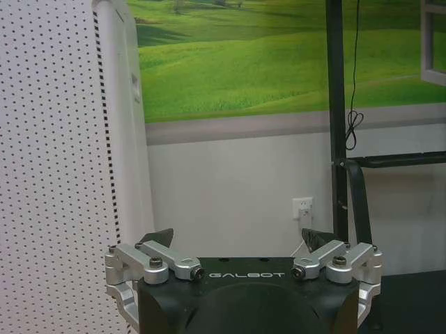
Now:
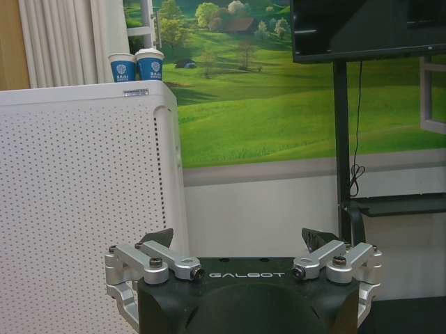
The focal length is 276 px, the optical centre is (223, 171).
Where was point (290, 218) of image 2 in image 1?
[276, 182]
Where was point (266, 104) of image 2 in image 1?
[247, 46]
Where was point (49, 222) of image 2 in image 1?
out of view
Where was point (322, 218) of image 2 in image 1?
[312, 182]
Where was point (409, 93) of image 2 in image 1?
[408, 38]
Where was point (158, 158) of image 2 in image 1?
[101, 69]
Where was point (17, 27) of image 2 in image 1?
out of view
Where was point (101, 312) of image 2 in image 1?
[22, 288]
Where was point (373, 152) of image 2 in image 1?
[369, 105]
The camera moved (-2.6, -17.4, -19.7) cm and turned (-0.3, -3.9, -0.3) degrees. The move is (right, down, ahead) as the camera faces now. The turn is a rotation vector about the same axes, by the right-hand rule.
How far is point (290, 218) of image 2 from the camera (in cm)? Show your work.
Same point in image 1: (276, 182)
Lens distortion: small
Without the rotation = (276, 182) rotated by (0.3, 3.9, 0.3) degrees = (296, 181)
Shift in y = 181 - 218 = -37 px
Pixels from centre = 181 - 171 = 10 px
Depth = (focal length × move down - pixels from centre × move ahead) / shift = (276 × (-17.4) - 10 × (-19.7)) / (-37) = (-4802.4 - (-197)) / (-37) = -4605.4 / (-37) = 124.5 cm
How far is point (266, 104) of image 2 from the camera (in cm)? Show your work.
Same point in image 1: (247, 46)
Lens distortion: small
Without the rotation = (247, 46) rotated by (0.3, 3.9, 0.3) degrees = (267, 43)
Shift in y = 43 - 104 = -61 px
Pixels from centre = 43 - 171 = -128 px
Depth = (focal length × move down - pixels from centre × move ahead) / shift = (276 × (-17.4) - (-128) × (-19.7)) / (-61) = (-4802.4 - 2521.6) / (-61) = -7324 / (-61) = 120.1 cm
